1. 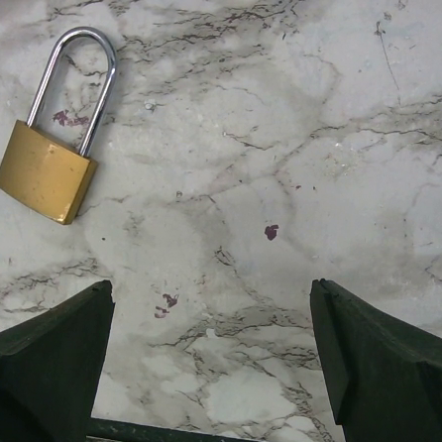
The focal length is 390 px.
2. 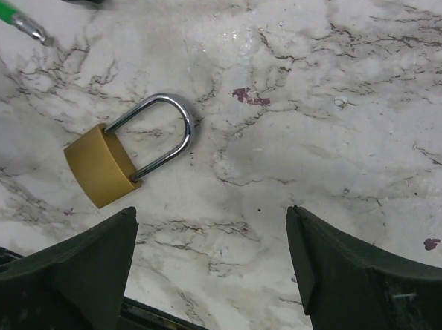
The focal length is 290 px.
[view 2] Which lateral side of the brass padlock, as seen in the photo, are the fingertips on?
right
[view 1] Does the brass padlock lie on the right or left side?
left
